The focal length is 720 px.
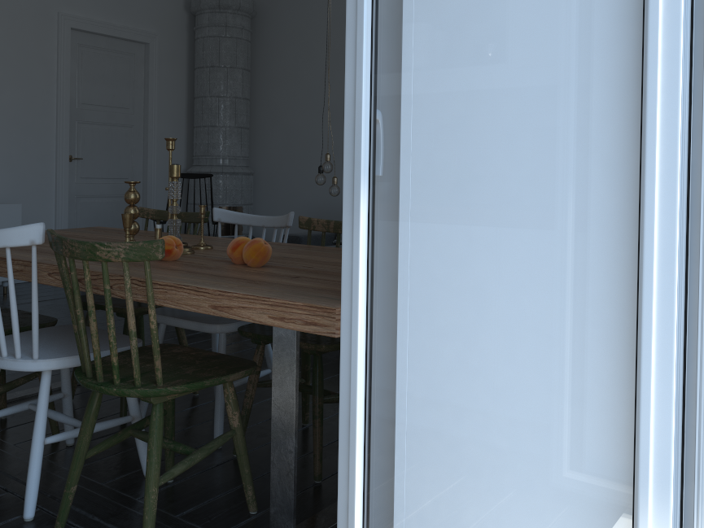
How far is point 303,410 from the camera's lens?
2885mm

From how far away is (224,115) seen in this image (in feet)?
24.3

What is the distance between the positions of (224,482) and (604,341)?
15441mm

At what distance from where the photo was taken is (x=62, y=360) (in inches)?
83.2

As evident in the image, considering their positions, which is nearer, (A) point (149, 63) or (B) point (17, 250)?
(B) point (17, 250)

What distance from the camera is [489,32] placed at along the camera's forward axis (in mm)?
16262

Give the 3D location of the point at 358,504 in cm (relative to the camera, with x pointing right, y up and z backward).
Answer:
(1, -42, -133)

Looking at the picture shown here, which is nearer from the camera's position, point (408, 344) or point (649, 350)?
point (649, 350)

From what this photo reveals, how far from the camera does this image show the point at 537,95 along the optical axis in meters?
16.6

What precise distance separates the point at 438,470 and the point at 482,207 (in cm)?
588

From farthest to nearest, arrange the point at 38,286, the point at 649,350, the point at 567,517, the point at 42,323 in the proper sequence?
the point at 567,517, the point at 38,286, the point at 42,323, the point at 649,350

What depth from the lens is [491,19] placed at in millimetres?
16195

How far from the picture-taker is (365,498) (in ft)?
26.2

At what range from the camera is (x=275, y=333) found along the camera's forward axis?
1.92 metres

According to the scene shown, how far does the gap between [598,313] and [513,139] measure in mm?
4385

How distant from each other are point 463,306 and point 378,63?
5895 millimetres

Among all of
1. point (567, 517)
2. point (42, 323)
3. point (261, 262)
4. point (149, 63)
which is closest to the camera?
point (261, 262)

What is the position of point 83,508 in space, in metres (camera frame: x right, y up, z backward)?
(-0.78, -0.71, -2.16)

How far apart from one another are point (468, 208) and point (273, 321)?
15497 millimetres

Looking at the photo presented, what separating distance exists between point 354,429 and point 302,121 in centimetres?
643

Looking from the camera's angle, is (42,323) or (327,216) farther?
(327,216)

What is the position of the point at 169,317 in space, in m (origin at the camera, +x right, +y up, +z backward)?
(-0.70, -0.20, -2.75)

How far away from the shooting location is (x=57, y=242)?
6.15ft
